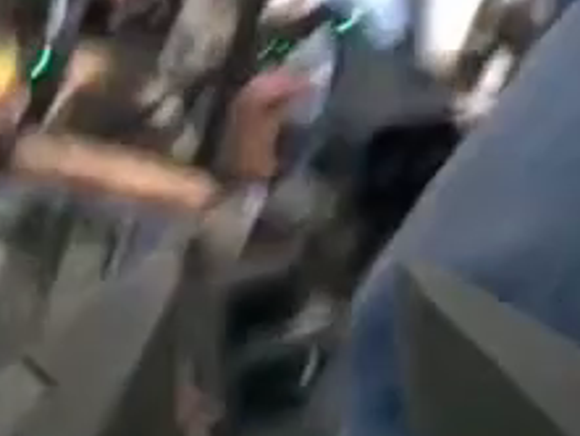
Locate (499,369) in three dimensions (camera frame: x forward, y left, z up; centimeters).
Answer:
(8.0, -1.9, -1.4)

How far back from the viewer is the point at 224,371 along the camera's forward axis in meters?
0.310

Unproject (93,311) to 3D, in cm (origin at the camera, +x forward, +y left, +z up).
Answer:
(8.4, 2.0, -0.9)

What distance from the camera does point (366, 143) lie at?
13.52 inches

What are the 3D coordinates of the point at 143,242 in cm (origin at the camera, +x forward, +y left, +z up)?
(157.7, 27.5, -4.5)

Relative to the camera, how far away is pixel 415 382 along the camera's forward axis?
100 mm

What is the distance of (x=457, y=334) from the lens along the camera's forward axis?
88 mm

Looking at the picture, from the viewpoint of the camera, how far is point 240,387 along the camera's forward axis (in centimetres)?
31.5

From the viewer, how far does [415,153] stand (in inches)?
13.92

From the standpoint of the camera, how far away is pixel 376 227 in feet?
1.102

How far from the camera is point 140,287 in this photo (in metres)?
0.091

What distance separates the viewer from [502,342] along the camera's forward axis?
0.276 feet
